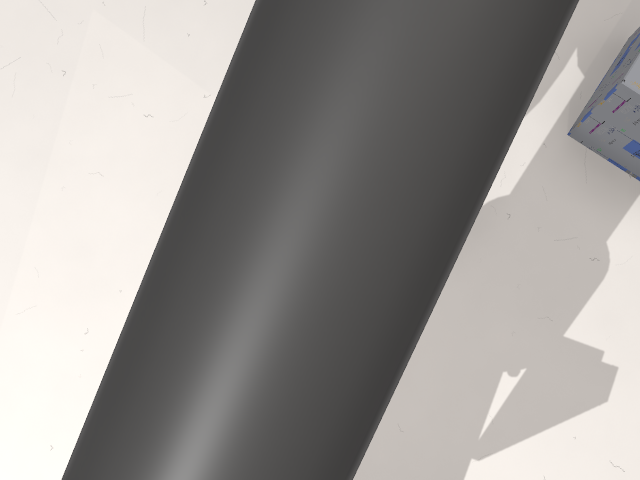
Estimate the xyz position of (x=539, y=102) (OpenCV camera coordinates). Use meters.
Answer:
(0.133, -0.083, 0.786)

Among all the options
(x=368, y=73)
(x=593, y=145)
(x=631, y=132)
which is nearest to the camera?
(x=368, y=73)

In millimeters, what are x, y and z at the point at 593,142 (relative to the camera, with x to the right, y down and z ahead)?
(162, -58, 768)

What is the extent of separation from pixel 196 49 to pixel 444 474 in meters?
0.292

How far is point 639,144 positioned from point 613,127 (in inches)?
0.68

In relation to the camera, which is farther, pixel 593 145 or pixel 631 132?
pixel 593 145

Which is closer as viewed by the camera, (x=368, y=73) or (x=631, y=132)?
(x=368, y=73)

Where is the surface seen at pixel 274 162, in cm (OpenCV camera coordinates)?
(-0.9, -1.5, 25.5)

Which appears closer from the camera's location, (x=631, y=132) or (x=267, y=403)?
(x=267, y=403)

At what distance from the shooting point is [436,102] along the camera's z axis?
24.9 centimetres

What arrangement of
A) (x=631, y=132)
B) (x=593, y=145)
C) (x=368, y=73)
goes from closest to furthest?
(x=368, y=73) < (x=631, y=132) < (x=593, y=145)

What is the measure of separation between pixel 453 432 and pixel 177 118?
0.812ft

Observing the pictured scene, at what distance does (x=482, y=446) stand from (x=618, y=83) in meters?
0.227

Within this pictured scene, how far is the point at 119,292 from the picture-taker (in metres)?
0.762

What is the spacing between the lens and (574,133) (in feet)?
2.537

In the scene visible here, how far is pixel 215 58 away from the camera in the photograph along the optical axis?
78.3 centimetres

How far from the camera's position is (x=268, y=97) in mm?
255

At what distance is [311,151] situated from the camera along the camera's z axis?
0.251 metres

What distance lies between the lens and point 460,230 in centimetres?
26.9

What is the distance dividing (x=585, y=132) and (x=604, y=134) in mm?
18

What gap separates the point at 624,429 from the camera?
76.2 cm

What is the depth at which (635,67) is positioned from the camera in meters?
0.662

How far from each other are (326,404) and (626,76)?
0.438 m
